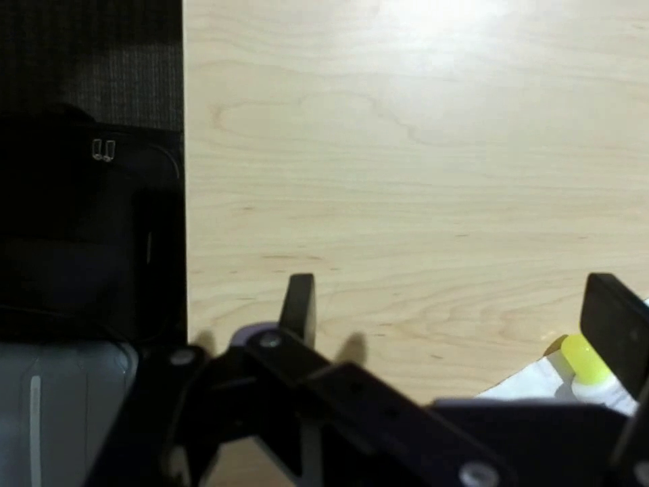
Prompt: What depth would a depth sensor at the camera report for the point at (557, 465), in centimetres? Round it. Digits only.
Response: 8

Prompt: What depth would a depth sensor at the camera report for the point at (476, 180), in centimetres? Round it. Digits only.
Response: 32

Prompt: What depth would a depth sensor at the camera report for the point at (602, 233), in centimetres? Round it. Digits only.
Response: 33

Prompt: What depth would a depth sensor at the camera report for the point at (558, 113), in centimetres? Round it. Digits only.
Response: 31

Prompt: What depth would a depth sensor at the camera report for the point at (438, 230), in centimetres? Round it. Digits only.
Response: 32

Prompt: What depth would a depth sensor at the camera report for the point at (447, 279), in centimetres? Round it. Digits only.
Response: 32

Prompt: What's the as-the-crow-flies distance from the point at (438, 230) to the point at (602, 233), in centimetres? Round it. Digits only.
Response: 12

